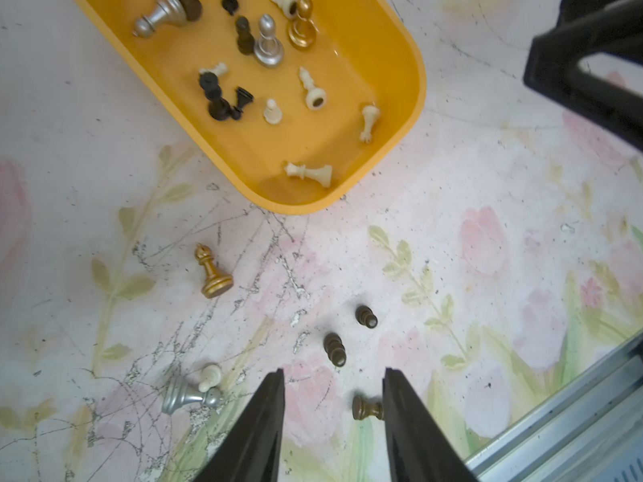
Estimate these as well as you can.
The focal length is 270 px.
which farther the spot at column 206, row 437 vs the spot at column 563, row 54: the spot at column 206, row 437
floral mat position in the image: column 496, row 250
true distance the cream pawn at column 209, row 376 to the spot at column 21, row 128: 23.6cm
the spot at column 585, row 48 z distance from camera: 8.0cm
